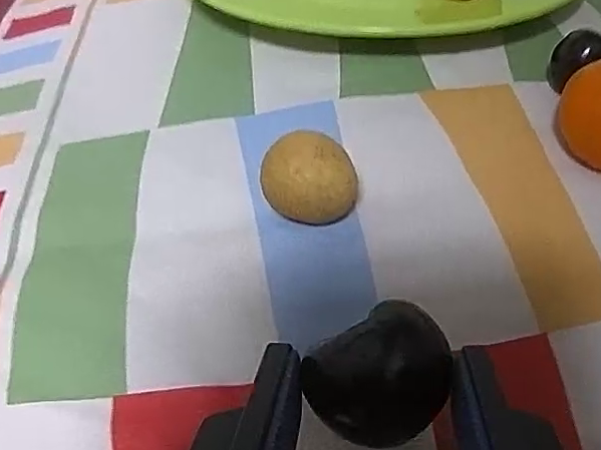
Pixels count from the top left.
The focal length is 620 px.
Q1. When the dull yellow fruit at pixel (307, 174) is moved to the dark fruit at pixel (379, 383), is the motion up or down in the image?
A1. down

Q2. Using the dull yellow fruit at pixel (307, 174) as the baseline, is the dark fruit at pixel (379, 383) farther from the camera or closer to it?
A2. closer

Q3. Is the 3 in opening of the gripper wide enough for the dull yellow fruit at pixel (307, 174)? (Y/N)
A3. Y.

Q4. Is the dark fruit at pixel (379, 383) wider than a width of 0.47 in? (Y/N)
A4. Y.

